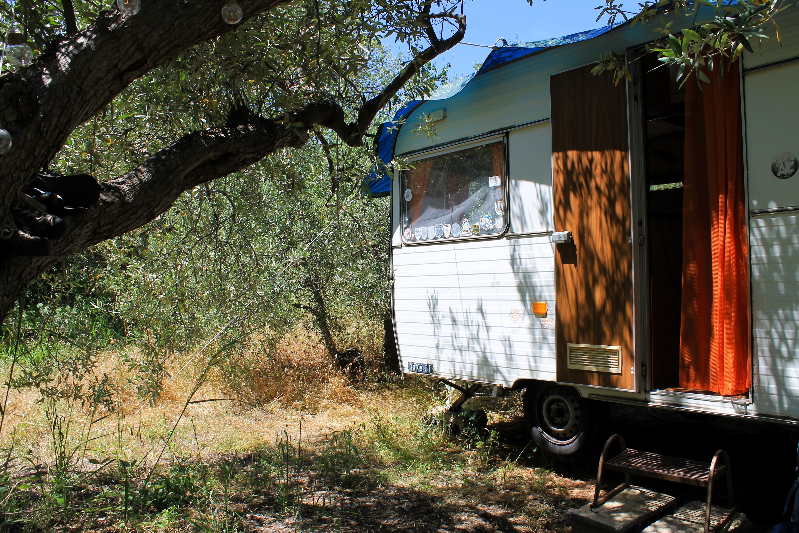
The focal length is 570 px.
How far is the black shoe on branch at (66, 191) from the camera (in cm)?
252.0
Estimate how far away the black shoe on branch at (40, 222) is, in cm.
232.8
